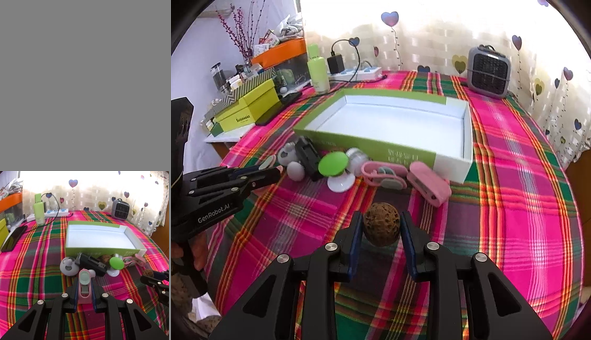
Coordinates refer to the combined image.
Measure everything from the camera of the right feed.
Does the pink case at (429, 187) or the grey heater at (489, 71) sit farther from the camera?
The grey heater
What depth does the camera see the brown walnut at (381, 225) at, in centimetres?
10.1 cm
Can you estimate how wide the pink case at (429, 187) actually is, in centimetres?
2.5 cm
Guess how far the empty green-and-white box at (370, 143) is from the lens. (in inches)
6.9 in
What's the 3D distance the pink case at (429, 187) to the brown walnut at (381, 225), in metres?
0.063 m
